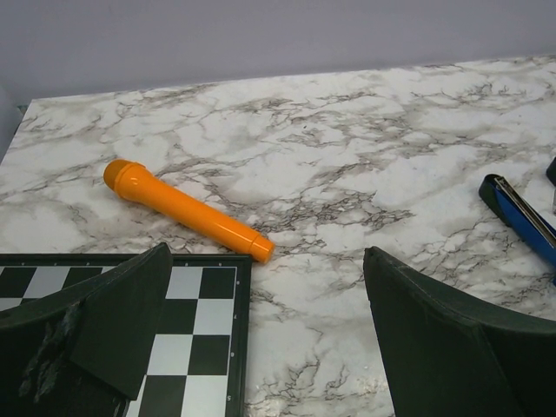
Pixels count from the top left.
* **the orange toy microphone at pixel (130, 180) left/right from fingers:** 17 centimetres left
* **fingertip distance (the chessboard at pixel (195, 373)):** 20 centimetres
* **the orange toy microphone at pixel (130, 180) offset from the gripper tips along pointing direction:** 21 centimetres
